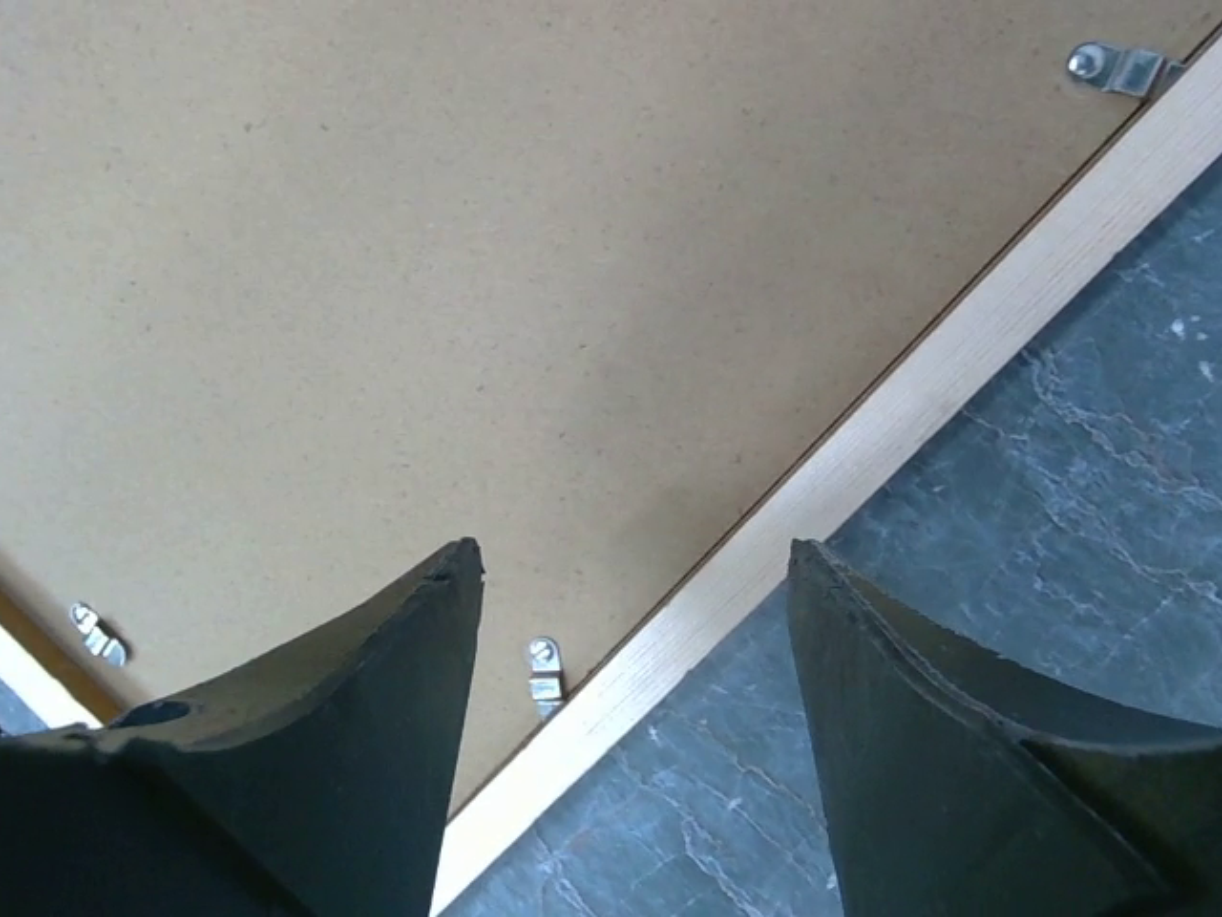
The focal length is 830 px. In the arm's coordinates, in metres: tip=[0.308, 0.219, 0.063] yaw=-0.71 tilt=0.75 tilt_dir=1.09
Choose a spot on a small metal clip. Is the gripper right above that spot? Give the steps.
Small metal clip: pixel (105, 648)
Going straight down, the gripper lands at: (680, 498)
Gap right in the image ~ -0.175 m
Gap up in the image ~ -0.053 m
Image right, in the arm's axes = (cos(yaw), sin(yaw)) = (cos(-0.71), sin(-0.71)) = (0.758, -0.652)
Image up, in the arm's axes = (-sin(yaw), cos(yaw)) = (0.652, 0.758)
Move = gap right * image right + gap up * image up = -0.175 * (0.758, -0.652) + (-0.053) * (0.652, 0.758) = (-0.167, 0.074) m
New position = tip + move = (0.308, 0.219) + (-0.167, 0.074) = (0.141, 0.293) m
Length of the move = sqrt((-0.167)**2 + 0.074**2) = 0.183 m
Lined up (within 0.02 m)? 0.183 >= 0.02, so no
